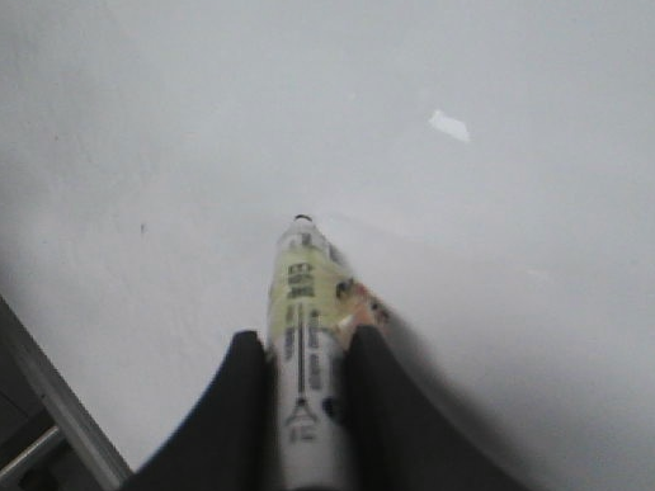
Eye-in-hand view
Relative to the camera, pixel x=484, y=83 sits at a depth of 15.3 centimeters.
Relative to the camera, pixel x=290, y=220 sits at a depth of 20.3 centimeters.
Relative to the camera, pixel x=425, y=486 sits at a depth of 7.0 centimeters.
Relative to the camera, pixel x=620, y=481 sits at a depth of 14.0 centimeters.
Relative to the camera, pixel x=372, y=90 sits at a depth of 17.6 centimeters.
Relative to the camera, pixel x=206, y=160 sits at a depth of 23.0 centimeters.
